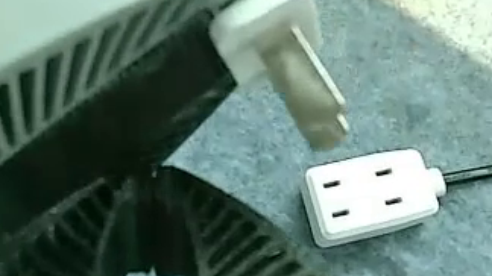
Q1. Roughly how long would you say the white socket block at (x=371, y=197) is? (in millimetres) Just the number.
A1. 59

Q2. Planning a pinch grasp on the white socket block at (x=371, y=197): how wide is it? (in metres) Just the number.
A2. 0.031

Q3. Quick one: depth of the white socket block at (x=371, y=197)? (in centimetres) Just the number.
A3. 27.0

